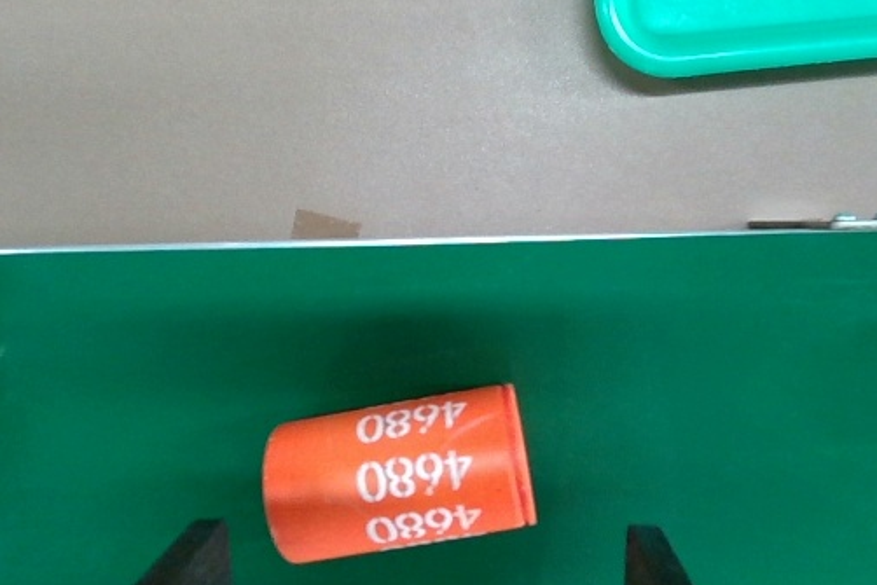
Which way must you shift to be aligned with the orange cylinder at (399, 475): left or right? left
